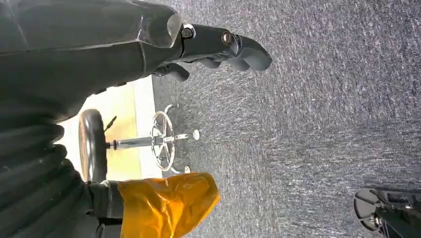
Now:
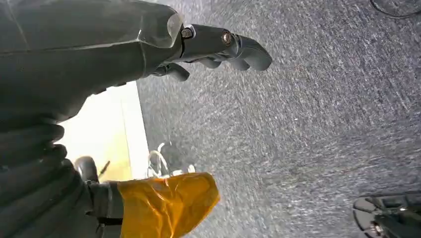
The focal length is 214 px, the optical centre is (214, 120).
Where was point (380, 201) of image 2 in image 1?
[385, 195]
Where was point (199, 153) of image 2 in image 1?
[206, 120]
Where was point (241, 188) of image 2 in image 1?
[244, 159]
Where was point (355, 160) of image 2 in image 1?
[368, 151]
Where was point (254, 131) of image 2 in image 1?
[266, 106]
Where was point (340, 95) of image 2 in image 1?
[368, 81]
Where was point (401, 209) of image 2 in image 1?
[406, 207]
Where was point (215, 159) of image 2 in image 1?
[221, 128]
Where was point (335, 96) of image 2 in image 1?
[362, 81]
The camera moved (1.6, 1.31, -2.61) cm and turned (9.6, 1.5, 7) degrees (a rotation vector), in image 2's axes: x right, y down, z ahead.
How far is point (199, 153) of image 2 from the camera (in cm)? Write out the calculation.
Same point in image 1: (206, 120)
Lens distortion: small
With the camera's turn undone = (206, 120) rotated by (-9.6, -1.5, -7) degrees = (203, 157)
Parallax in x = 203 − 199 = 4 px, too small to triangulate
Estimated depth ≈ 101.5 cm
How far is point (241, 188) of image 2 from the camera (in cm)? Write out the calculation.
Same point in image 1: (244, 159)
Lens distortion: small
With the camera's turn undone = (244, 159) rotated by (-9.6, -1.5, -7) degrees = (246, 193)
Parallax in x = 246 − 241 = 5 px, too small to triangulate
Estimated depth ≈ 82.1 cm
